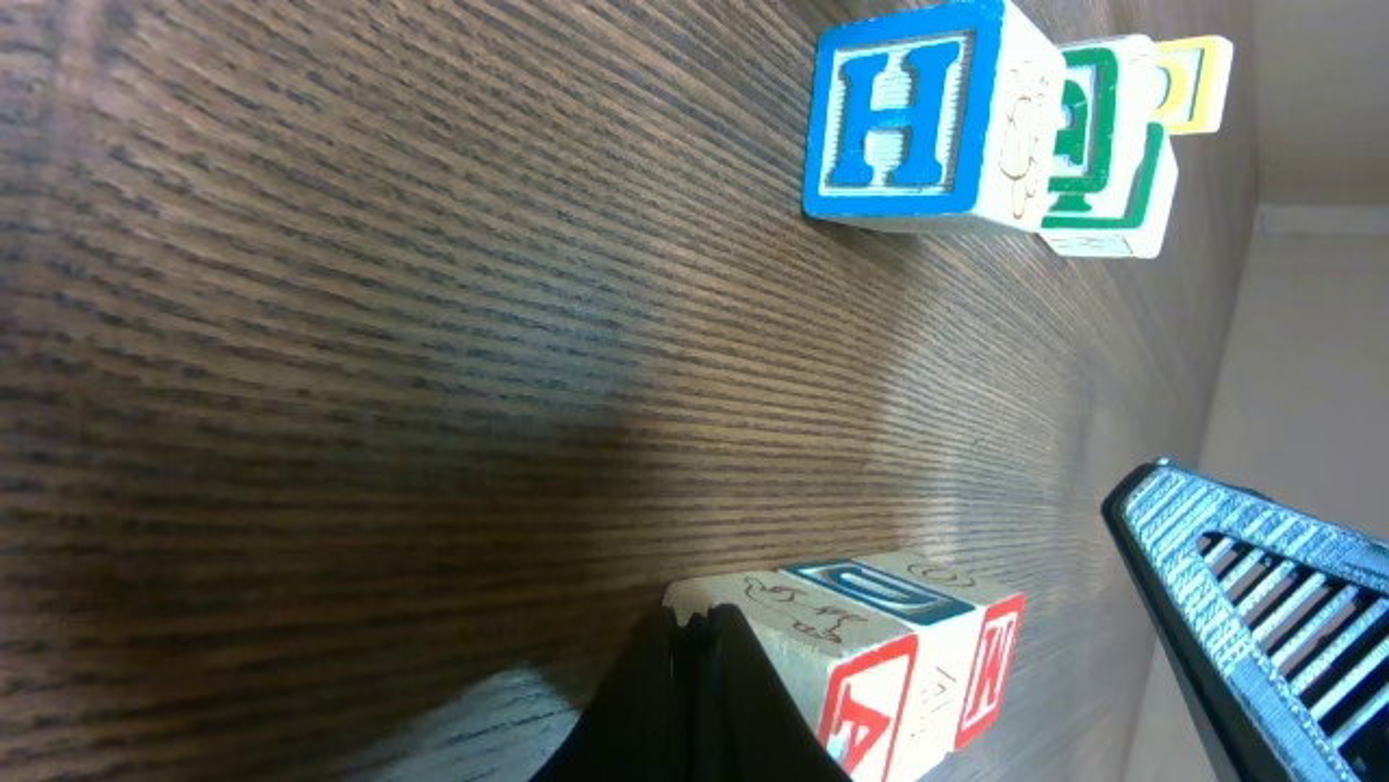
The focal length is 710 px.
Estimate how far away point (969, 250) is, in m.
0.17
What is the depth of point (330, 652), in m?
0.07
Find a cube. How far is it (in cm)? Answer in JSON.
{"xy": [938, 77], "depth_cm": 10.1}
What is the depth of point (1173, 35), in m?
0.30
